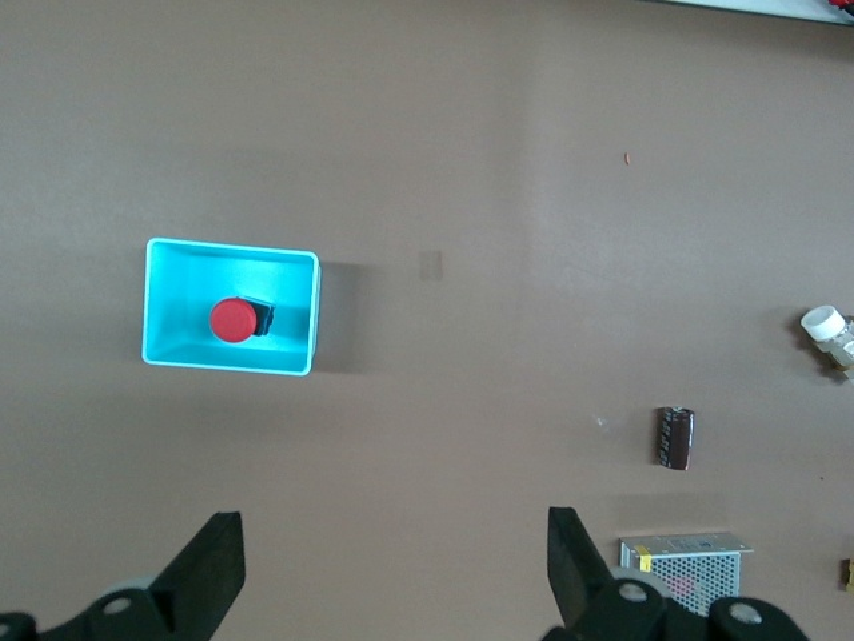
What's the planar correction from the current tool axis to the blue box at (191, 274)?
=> Left: 0.226 metres; up: 0.083 metres.
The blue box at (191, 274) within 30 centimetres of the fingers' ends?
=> No.
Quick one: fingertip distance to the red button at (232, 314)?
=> 0.325 metres.
